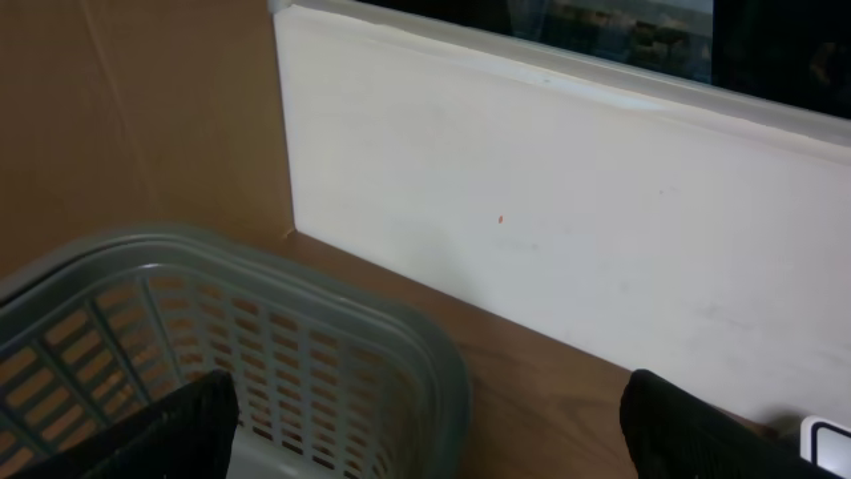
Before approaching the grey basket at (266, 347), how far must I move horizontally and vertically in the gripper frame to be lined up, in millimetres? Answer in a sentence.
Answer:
Go 131 mm to the left and 159 mm down.
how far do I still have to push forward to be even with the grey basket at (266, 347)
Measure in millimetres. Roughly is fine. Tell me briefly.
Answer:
204 mm.
